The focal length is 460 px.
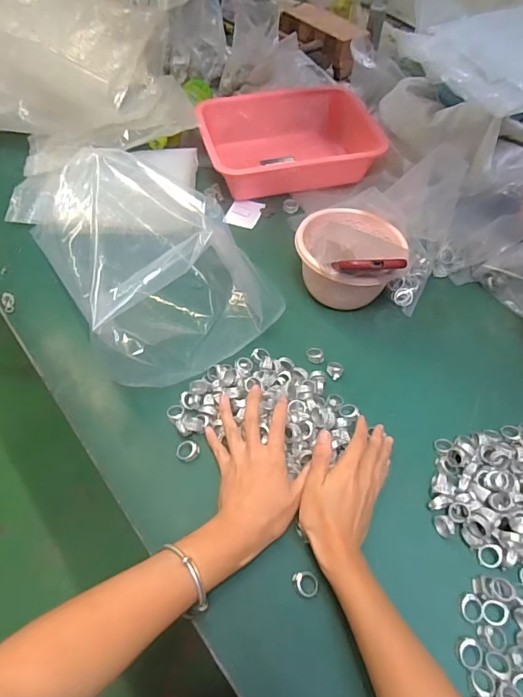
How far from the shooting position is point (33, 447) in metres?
1.226

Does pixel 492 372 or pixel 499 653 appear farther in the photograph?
pixel 492 372

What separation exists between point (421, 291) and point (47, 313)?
21.07 inches

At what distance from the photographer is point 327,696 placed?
1.266 feet

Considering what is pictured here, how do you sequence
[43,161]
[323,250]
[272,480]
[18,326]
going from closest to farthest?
[272,480], [18,326], [323,250], [43,161]

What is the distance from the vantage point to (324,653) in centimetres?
40.1

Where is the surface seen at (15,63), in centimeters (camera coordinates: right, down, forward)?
(-39.8, -46.2, 74.3)

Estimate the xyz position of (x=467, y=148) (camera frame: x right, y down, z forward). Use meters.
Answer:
(0.361, -0.351, 0.806)

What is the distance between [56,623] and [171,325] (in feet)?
1.175

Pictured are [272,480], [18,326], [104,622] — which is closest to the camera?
[104,622]

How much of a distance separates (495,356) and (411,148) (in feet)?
1.369

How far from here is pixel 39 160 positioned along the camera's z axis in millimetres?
762

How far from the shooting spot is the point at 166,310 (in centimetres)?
62.0

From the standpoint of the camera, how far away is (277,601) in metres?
0.422

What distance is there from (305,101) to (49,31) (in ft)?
1.600

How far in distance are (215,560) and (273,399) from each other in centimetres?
17.7

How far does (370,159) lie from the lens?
80.5 cm

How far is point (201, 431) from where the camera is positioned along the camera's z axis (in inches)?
20.13

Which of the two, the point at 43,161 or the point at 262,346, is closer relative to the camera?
the point at 262,346

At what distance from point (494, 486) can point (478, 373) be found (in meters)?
0.176

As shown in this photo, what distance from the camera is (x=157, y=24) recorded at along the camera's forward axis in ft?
2.770

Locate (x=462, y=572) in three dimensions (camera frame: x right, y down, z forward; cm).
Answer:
(22.1, 24.7, 50.5)

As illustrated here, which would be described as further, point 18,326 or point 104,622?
point 18,326
